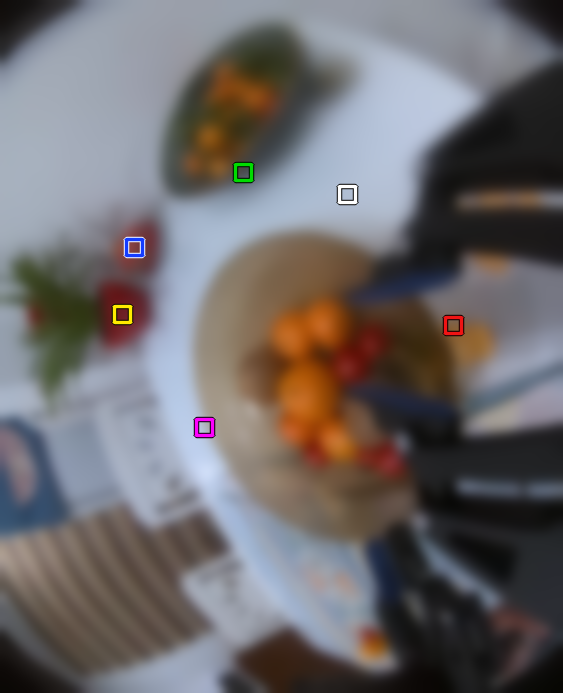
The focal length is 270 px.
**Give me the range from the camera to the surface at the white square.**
21.4 centimeters.

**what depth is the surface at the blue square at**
40.3 centimeters.

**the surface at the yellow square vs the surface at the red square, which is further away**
The surface at the yellow square.

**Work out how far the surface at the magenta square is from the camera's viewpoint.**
45.2 centimeters.

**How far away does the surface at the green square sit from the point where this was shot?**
22.6 centimeters.

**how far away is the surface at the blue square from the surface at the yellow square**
14.8 centimeters.

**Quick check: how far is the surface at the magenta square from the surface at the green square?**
40.6 centimeters.

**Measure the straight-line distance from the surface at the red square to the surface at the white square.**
14.9 centimeters.

